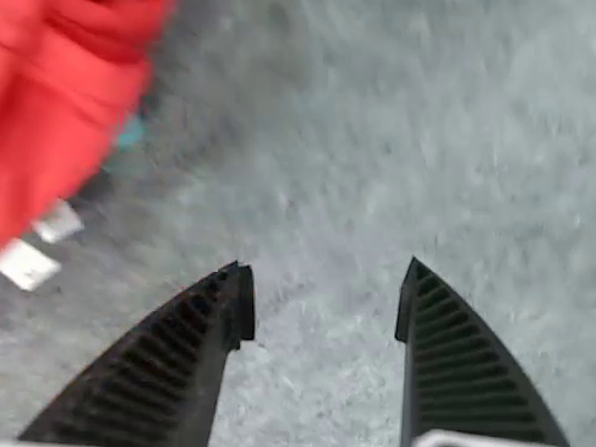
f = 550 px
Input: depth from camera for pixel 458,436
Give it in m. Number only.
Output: 0.081
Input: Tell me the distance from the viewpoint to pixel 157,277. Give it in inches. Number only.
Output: 8.1
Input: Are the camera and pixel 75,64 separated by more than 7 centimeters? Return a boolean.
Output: true
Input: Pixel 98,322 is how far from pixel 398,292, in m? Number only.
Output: 0.114
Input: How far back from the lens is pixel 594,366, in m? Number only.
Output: 0.233
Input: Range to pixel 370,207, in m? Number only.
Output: 0.204
